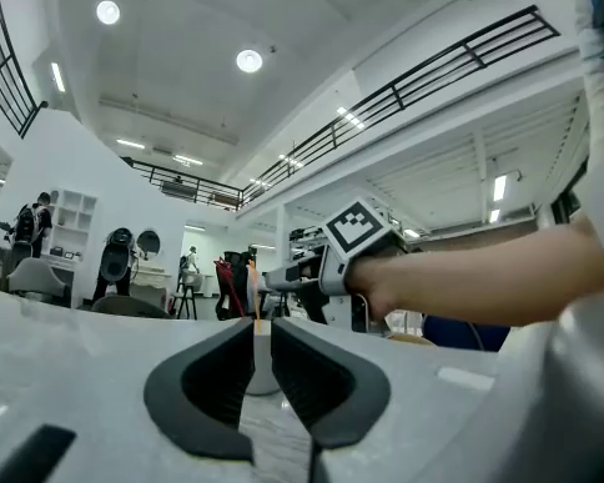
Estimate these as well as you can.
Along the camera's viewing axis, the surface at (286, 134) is 6.2 meters out.
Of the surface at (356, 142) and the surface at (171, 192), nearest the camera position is the surface at (356, 142).
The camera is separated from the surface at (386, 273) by 0.2 meters.
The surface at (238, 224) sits 5.7 meters from the camera.
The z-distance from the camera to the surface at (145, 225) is 2.7 meters.
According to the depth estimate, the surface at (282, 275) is 0.3 meters from the camera.
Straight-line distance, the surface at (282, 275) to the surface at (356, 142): 3.1 meters.
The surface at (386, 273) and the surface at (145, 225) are 3.9 meters apart.
